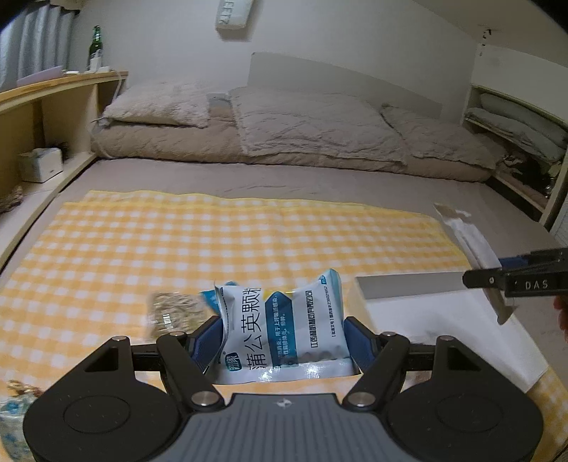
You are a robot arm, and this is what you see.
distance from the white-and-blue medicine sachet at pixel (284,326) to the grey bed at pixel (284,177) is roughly 70.8 cm
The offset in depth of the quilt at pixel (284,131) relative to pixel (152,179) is 20.2 cm.
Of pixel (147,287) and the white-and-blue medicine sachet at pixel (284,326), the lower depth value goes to the white-and-blue medicine sachet at pixel (284,326).
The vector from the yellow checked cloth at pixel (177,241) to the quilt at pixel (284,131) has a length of 59.5 cm.
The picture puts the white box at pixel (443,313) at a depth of 40.8 cm.
